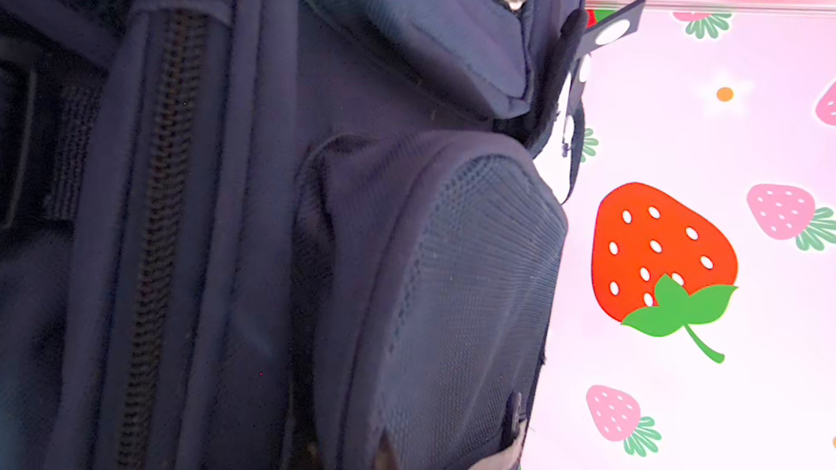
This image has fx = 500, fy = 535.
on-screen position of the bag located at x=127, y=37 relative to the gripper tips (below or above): above
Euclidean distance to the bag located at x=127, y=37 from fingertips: 7.7 cm
